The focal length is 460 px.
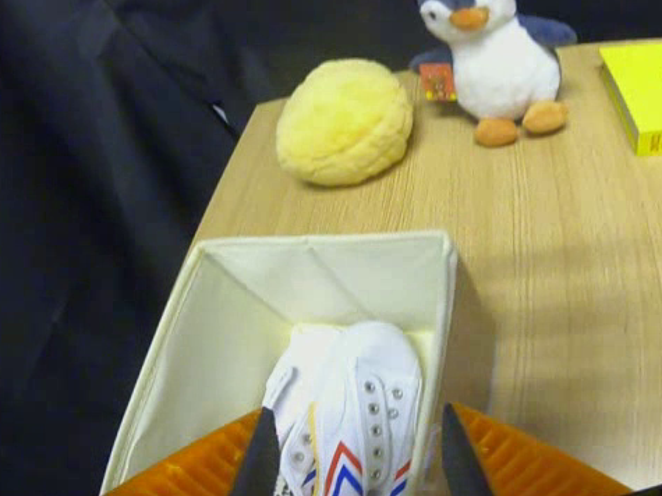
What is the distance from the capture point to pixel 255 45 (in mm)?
808

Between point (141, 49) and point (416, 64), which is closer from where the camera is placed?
point (416, 64)

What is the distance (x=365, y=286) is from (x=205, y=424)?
0.165 m

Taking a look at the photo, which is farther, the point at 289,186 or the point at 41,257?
the point at 41,257

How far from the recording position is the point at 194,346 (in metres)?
0.303

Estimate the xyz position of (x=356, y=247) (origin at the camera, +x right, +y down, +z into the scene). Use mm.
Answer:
(14, 0, 258)

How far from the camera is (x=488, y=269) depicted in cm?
38.9

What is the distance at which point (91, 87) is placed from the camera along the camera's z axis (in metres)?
0.751

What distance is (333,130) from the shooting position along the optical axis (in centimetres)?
44.5

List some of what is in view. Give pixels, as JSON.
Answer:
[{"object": "shoes", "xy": [349, 447]}]

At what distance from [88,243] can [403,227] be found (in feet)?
2.084

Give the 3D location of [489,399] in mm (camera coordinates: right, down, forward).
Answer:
(122, 136, 323)

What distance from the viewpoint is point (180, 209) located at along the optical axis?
0.950 metres

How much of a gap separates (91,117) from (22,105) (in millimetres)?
148

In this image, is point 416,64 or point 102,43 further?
point 102,43

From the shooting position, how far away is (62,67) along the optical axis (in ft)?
2.335

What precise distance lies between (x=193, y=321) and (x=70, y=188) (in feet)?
2.088

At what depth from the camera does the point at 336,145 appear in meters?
0.452
